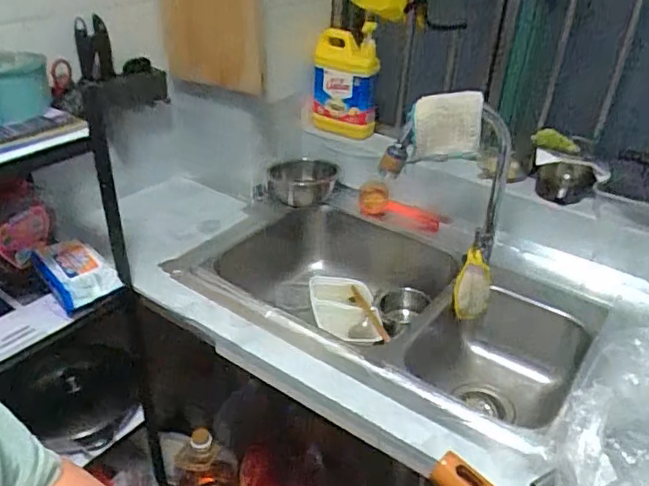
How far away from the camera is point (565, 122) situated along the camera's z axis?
1144 millimetres

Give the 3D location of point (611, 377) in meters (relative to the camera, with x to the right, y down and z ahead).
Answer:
(0.330, 0.156, 0.661)

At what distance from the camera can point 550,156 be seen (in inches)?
42.13

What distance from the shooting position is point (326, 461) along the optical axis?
138.1 centimetres

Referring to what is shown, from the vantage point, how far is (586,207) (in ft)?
3.498

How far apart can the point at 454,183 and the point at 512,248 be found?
0.595 ft

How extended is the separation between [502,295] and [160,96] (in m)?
0.896

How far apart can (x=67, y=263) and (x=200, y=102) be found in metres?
0.490

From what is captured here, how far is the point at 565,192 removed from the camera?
1.073 meters

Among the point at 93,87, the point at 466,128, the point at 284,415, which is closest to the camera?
the point at 466,128

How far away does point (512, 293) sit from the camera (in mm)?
1052

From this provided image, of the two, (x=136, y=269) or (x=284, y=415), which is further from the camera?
(x=284, y=415)

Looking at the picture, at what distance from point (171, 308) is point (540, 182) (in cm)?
74.1

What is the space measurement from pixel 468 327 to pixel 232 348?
457 mm

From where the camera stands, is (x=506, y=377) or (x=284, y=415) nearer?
(x=506, y=377)

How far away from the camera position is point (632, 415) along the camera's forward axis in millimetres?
651

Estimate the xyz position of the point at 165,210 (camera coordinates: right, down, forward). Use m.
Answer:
(-0.380, -0.078, 1.352)

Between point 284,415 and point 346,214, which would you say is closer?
point 346,214

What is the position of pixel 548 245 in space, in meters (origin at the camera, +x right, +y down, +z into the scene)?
(0.437, 0.006, 1.128)

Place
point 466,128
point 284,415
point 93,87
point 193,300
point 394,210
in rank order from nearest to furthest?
point 466,128
point 193,300
point 93,87
point 394,210
point 284,415

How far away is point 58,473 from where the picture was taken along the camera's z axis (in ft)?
1.116

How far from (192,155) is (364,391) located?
2.649ft

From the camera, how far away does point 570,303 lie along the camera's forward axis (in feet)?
3.328
